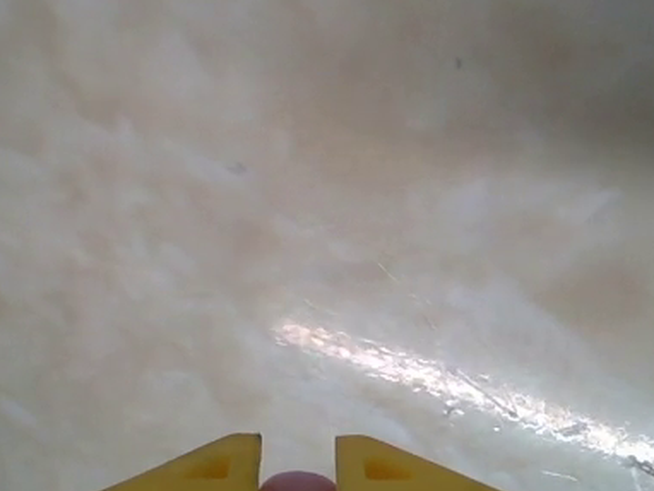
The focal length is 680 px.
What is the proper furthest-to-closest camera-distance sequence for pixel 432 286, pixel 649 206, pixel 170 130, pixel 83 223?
pixel 83 223 → pixel 170 130 → pixel 432 286 → pixel 649 206

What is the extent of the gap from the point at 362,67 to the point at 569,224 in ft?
0.221

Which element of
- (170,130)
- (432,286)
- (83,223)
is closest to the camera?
(432,286)

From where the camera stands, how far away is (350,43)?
181mm

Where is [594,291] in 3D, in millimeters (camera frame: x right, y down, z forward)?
(66, 11, 170)

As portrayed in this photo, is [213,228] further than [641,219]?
Yes

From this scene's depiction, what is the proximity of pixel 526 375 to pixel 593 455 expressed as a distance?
0.026 meters

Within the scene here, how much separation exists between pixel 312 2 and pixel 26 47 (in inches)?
4.35

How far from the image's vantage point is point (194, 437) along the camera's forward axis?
0.231 meters

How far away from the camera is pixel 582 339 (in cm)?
17.3

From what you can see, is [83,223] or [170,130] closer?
[170,130]

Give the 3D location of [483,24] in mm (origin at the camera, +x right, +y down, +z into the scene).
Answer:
(39, -55, 167)

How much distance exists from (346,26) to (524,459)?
127mm

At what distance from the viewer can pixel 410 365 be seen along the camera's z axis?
0.635ft

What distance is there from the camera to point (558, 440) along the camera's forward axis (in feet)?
0.594

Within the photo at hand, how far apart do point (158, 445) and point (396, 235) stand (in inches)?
4.71

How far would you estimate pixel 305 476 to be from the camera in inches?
3.36

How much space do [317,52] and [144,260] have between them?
9.2 cm

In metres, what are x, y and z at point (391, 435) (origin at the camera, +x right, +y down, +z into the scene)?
(0.019, 0.055, 0.201)

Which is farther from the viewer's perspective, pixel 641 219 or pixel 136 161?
pixel 136 161

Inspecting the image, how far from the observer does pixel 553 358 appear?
177mm

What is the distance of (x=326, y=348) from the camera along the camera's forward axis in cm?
20.4

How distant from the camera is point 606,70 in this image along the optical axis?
0.520 ft
